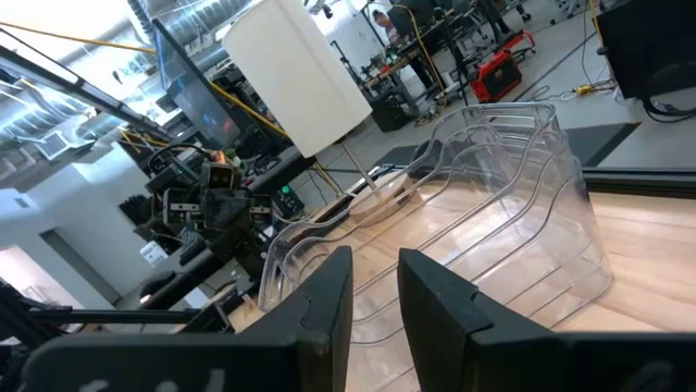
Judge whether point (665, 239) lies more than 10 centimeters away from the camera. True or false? True.
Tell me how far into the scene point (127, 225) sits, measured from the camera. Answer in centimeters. Approx. 485.0 centimeters.
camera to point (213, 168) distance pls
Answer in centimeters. Approx. 54.6 centimeters.
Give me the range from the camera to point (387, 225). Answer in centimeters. Approx. 62.2 centimeters.
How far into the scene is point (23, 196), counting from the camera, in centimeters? Approx. 436.9 centimeters.
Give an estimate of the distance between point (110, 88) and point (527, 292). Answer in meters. Approx. 5.130 meters.
